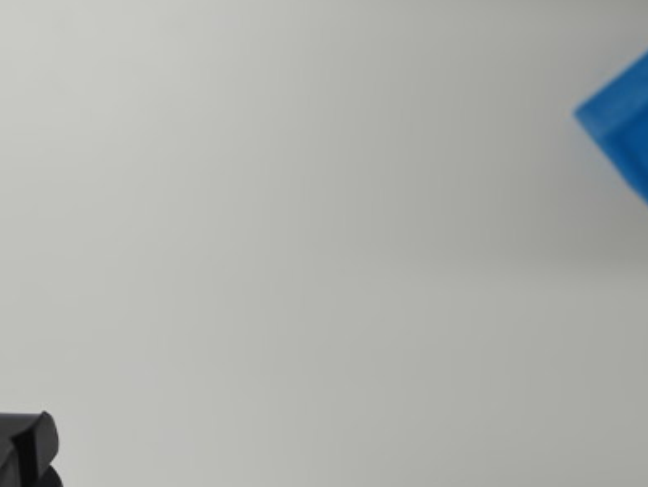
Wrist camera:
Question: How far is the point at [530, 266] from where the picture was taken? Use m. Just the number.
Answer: 0.426

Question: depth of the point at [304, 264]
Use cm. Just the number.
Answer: 43.3

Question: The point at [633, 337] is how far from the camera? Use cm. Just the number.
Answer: 43.6

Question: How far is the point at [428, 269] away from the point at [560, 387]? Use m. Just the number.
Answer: 0.100

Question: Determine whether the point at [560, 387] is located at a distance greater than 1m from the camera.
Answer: no

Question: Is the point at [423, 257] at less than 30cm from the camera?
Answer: no

